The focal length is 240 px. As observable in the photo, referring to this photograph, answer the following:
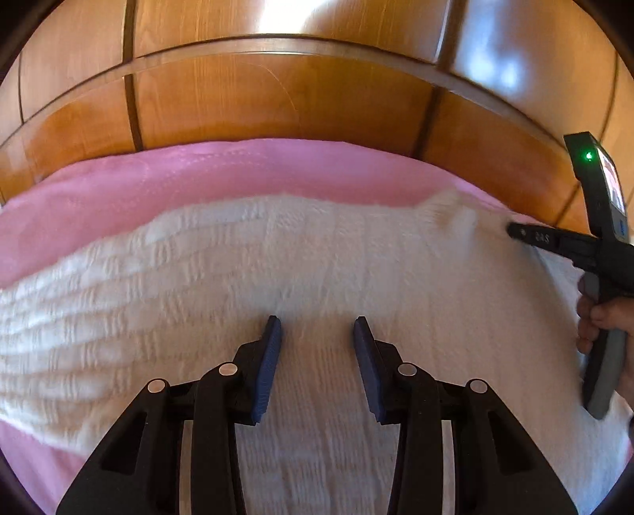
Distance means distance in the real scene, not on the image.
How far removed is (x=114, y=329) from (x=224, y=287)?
2.72 inches

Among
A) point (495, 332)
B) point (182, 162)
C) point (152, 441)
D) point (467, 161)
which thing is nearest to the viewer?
point (152, 441)

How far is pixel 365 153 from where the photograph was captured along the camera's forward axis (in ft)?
0.765

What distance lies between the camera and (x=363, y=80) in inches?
8.22

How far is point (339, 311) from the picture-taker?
0.409 ft

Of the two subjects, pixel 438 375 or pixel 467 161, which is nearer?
pixel 438 375

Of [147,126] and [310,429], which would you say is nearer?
[310,429]

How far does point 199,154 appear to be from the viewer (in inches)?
7.92

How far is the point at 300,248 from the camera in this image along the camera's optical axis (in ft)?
0.474

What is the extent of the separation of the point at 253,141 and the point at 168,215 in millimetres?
130

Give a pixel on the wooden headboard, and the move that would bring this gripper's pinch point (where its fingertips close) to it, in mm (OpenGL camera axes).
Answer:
(277,99), offset (-44, 221, -98)

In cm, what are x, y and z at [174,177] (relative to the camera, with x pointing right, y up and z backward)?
(-12.5, 7.5, -17.7)

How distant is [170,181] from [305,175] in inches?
4.68

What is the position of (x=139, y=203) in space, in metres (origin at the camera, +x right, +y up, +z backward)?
(-0.142, 0.049, -0.152)

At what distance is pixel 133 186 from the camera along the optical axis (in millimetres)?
166

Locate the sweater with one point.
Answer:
[301, 285]

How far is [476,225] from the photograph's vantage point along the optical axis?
7.60 inches

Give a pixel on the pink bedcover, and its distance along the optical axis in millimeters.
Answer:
[198,182], 174 millimeters

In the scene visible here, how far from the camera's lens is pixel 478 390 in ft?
0.194

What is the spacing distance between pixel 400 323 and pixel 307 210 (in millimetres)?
97
